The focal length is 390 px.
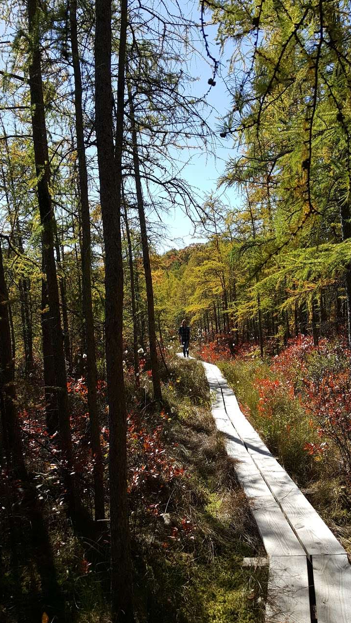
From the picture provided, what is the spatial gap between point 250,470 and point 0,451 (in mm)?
3604

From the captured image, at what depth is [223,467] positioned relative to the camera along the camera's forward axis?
6409mm

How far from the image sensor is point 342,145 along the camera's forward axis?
138 inches

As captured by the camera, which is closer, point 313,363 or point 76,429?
point 76,429

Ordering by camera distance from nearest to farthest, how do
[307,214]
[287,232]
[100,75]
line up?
1. [307,214]
2. [287,232]
3. [100,75]

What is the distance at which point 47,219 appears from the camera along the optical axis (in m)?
5.10

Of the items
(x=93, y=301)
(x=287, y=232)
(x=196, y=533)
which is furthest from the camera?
(x=93, y=301)

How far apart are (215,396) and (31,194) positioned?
25.5 feet

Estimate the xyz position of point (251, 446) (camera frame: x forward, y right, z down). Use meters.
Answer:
(7.00, 1.38, 2.48)

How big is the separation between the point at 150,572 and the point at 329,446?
3.80m

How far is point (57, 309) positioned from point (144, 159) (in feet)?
7.33

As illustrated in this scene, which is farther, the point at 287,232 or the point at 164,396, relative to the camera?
the point at 164,396

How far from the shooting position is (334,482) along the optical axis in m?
5.67

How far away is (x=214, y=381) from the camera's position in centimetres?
1377

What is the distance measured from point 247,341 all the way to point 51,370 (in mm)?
22264

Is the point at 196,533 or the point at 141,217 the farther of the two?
the point at 141,217

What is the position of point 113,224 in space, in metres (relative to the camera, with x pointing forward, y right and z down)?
(3.41, -0.54, -0.74)

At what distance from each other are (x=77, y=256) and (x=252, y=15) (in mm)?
7141

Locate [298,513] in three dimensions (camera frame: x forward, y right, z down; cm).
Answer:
(450, 146, 240)

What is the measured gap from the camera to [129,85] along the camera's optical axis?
4.63m

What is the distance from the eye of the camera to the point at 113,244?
3395 mm

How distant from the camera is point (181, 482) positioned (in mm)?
5853

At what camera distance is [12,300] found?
3.53 meters
